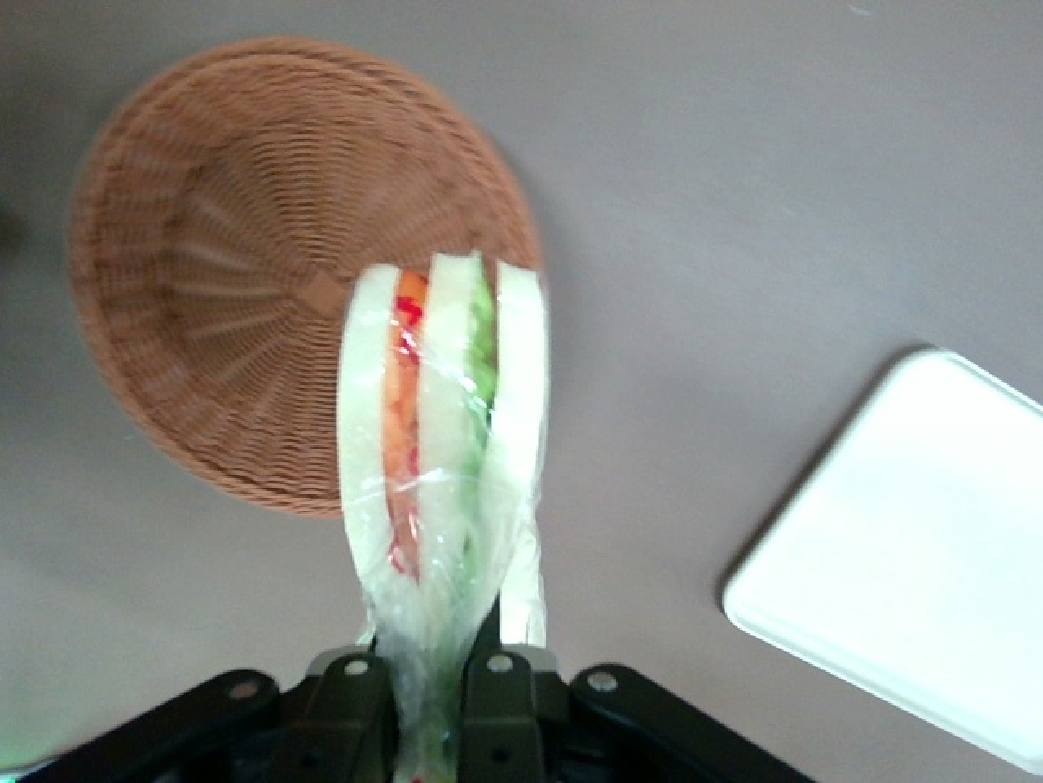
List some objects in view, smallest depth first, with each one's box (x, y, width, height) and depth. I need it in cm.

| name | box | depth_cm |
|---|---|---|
| brown wicker basket | [70, 38, 471, 479] | 41.2 |
| white rectangular tray | [724, 349, 319, 426] | 50.3 |

